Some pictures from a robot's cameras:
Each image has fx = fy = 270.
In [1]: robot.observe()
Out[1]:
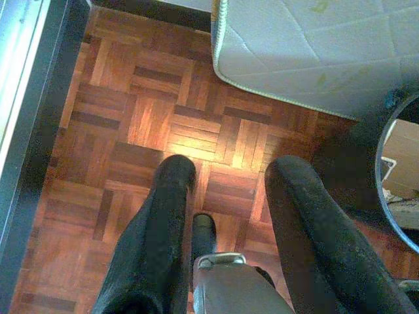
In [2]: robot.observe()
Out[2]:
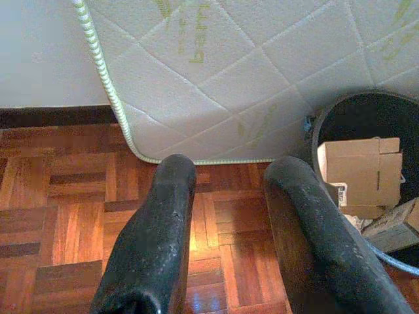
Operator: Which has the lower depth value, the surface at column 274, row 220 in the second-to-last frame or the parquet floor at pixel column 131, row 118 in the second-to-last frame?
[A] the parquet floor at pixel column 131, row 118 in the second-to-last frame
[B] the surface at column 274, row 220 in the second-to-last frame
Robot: [B]
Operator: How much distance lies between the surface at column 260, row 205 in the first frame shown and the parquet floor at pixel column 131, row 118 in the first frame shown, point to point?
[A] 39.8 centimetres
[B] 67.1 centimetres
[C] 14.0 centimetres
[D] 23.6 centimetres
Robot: [A]
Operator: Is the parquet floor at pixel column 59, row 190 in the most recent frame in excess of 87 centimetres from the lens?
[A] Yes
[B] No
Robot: [B]
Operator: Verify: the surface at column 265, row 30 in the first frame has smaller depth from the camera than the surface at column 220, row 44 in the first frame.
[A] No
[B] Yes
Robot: [B]
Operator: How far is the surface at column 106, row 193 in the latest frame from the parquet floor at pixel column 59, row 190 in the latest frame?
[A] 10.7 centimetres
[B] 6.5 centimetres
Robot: [A]
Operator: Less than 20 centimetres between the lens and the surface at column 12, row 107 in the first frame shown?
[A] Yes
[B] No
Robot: [B]
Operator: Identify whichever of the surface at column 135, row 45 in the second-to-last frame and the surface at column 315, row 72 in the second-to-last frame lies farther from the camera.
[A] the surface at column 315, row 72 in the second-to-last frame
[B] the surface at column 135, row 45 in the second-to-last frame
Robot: [B]
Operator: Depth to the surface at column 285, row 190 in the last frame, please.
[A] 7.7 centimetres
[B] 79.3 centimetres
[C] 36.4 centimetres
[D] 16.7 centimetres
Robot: [A]
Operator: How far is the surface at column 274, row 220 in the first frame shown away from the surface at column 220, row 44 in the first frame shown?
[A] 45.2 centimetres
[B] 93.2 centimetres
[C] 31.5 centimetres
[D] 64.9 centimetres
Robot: [A]
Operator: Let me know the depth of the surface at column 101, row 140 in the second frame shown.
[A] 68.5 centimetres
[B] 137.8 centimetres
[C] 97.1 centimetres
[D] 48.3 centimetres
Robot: [A]
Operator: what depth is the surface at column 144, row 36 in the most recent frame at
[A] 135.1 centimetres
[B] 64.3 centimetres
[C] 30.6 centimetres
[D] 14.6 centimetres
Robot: [C]
